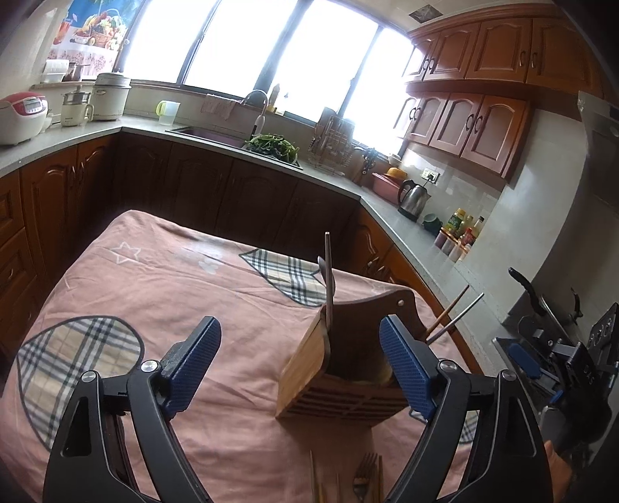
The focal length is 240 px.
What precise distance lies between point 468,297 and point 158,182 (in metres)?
1.511

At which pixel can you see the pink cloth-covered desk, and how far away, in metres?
(155,279), 0.326 metres

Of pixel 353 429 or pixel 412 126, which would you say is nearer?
pixel 353 429

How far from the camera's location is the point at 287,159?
1.317 meters

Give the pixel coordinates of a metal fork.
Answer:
[364, 478]

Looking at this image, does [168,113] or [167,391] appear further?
[168,113]

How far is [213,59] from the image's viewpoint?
1.320m

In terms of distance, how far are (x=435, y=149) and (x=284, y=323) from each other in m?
1.315

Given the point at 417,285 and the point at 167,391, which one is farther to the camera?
the point at 417,285

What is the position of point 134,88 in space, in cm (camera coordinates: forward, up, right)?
(117.3, 128.0, -125.9)

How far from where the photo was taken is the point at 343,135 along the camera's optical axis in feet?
4.723

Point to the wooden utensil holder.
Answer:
[341,372]

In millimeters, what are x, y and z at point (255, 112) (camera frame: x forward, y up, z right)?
(1419, 968, -294)

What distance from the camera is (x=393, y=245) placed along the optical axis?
90.5 cm

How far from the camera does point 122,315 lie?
0.246 meters

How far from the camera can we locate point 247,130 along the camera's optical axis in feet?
4.844

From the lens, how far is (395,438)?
24.1cm

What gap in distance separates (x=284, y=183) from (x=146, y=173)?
2.527ft

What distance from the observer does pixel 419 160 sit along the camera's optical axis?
5.339 feet

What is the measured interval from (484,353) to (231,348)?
0.562 m
